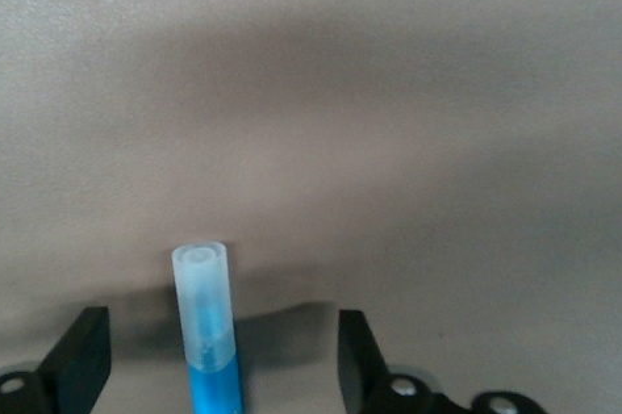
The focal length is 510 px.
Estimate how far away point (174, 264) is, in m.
0.148
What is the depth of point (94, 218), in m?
0.149
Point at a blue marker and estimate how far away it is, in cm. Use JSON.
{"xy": [199, 263], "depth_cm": 14.4}
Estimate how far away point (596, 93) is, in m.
0.146
